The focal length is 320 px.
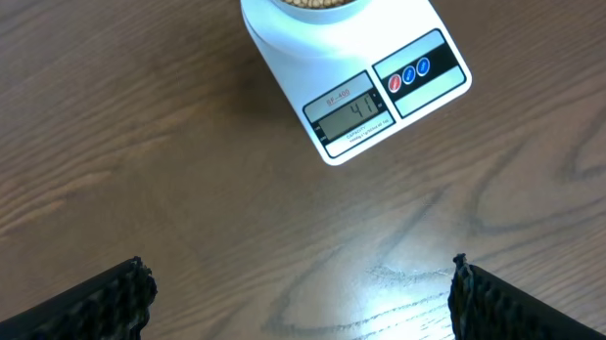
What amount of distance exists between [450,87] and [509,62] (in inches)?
2.63

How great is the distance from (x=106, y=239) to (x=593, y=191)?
0.464 metres

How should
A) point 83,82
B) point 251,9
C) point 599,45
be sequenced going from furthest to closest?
point 83,82 → point 599,45 → point 251,9

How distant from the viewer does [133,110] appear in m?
0.327

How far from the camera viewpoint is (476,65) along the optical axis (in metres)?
0.293

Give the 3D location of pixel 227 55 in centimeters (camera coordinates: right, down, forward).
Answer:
(-7.6, -11.5, 31.9)

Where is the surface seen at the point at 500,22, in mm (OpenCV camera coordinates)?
(184, -137, 293)

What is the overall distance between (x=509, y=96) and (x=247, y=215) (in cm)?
26.9

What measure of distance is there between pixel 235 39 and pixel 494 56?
249 millimetres

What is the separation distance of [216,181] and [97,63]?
183mm

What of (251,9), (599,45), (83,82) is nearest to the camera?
(251,9)

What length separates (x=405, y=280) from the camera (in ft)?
0.952

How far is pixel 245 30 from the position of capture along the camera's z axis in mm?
319

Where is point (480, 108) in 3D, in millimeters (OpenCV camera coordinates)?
(163, -56, 291)

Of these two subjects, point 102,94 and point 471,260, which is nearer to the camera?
point 471,260

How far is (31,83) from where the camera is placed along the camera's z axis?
34.1cm

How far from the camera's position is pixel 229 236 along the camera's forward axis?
0.309 meters

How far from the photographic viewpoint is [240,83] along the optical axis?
316 mm

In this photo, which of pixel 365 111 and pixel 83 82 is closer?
pixel 365 111

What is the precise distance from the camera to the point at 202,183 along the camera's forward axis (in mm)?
315

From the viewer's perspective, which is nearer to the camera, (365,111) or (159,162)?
(365,111)

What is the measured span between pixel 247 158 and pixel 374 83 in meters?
0.138

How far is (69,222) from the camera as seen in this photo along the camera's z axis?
0.328 m
